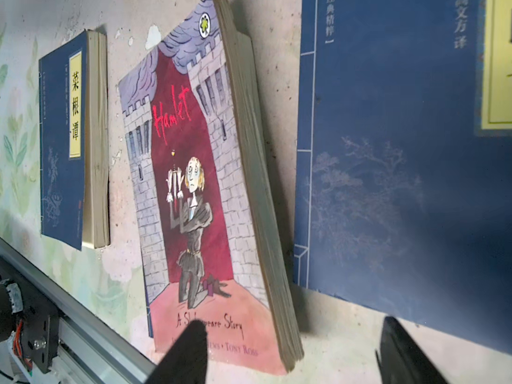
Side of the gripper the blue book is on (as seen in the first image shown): left
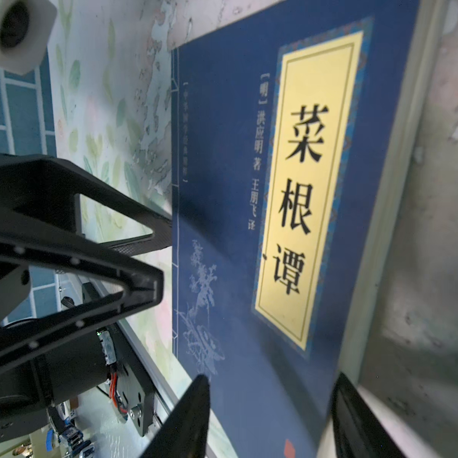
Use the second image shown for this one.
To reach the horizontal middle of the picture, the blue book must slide left.
